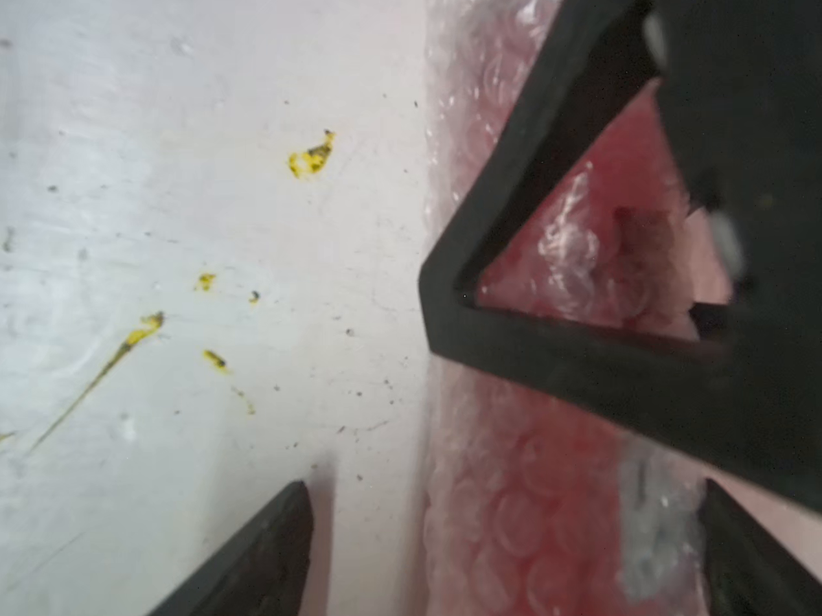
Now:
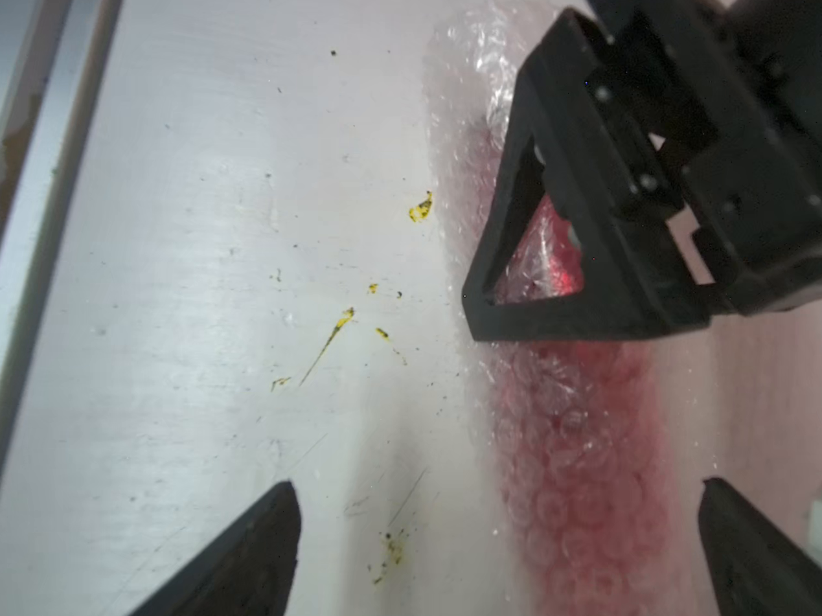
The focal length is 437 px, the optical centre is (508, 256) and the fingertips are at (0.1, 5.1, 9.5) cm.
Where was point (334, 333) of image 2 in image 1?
[120, 355]
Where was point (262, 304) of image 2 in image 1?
out of view
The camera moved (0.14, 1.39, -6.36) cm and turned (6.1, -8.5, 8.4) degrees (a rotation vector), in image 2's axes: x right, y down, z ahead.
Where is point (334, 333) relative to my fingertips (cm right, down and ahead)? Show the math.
In image 1: (120, 355)
Lens distortion: small
Corrected for the turn = (120, 355) rotated by (-6.1, 8.5, -8.4) degrees = (232, 439)
Shift in y = 439 - 333 = 106 px
Pixels from centre = 439 - 256 = 183 px
Depth = (focal length × move down - pixels from centre × move ahead) / shift = (437 × 1.39 - 183 × (-6.36)) / 106 = (607.43 - (-1163.88)) / 106 = 1771.31 / 106 = 16.7 cm
Right of the camera ≈ -6.6 cm
Down from the camera ≈ 2.7 cm
From the fingertips = (right, down, depth) - fingertips = (-6.6, 2.7, 16.7) - (0.1, 5.1, 9.5) = (-6.7, -2.4, 7.2) cm
Would closing now pinch that exact spot? no
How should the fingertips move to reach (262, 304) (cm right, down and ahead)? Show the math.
In image 1: out of view, so can't triangulate
Estimated depth ≈ 15.9 cm
Right of the camera ≈ -9.0 cm
Down from the camera ≈ 1.6 cm
From the fingertips = (right, down, depth) - fingertips = (-9.0, 1.6, 15.9) - (0.1, 5.1, 9.5) = (-9.1, -3.5, 6.4) cm
Would closing now pinch that exact spot? no
